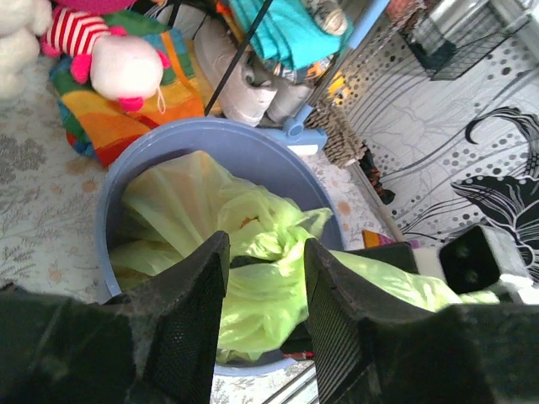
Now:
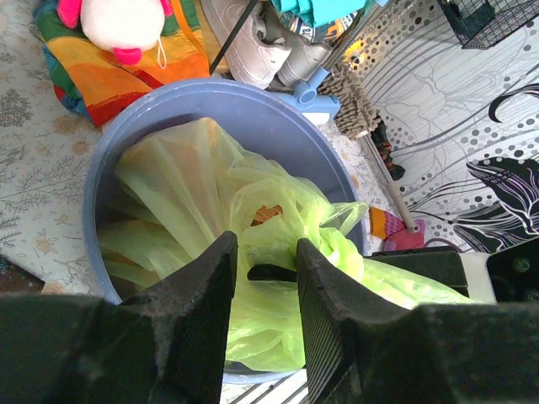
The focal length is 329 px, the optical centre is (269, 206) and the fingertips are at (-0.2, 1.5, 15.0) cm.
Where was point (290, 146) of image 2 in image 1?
[276, 173]
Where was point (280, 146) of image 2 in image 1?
[267, 174]
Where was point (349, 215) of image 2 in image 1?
[317, 219]
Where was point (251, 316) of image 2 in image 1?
[237, 303]
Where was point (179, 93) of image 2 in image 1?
[175, 130]
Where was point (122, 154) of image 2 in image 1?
[127, 184]
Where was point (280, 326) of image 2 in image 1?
[261, 310]
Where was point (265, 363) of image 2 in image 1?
[251, 346]
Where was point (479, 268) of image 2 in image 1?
[431, 258]
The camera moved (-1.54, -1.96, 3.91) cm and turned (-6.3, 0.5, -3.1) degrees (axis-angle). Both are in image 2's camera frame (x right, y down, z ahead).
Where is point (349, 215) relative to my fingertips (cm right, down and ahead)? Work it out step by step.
Same point in image 1: (317, 219)
Lens distortion: small
Without the rotation = (317, 219) rotated by (6.3, -0.5, 3.1) degrees = (314, 185)
Disparity in x = 314 - 349 = -35 px
Pixels from centre = 314 - 269 = 45 px
Depth = (focal length · move right - pixels from centre · move ahead) / disparity = (329 · (-1.54) - 45 · 3.91) / (-35) = (-506.66 - 175.95) / (-35) = -682.61 / (-35) = 19.5 cm
Right of the camera = (x - centre x) · depth / focal length = (349 - 269) · 19.5 / 329 = 4.7 cm
Down from the camera = (y - centre y) · depth / focal length = (215 - 206) · 19.5 / 329 = 0.5 cm
From the fingertips = (right, down, depth) - fingertips = (4.7, 0.5, 19.5) - (-0.2, 1.5, 15.0) = (4.9, -1.0, 4.5) cm
Between the fingers? no
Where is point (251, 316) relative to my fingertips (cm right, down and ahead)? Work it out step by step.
Same point in image 1: (237, 303)
Lens distortion: small
Without the rotation = (237, 303) rotated by (6.3, -0.5, 3.1) degrees = (231, 263)
Disparity in y = 263 - 316 = -53 px
Pixels from centre = 263 - 206 = 57 px
Depth = (focal length · move down - pixels from centre · move ahead) / disparity = (329 · (-1.96) - 57 · 3.91) / (-53) = (-644.84 - 222.87) / (-53) = -867.71 / (-53) = 16.4 cm
Right of the camera = (x - centre x) · depth / focal length = (251 - 269) · 16.4 / 329 = -0.9 cm
Down from the camera = (y - centre y) · depth / focal length = (316 - 206) · 16.4 / 329 = 5.5 cm
From the fingertips = (right, down, depth) - fingertips = (-0.9, 5.5, 16.4) - (-0.2, 1.5, 15.0) = (-0.7, 4.0, 1.4) cm
Between the fingers? no
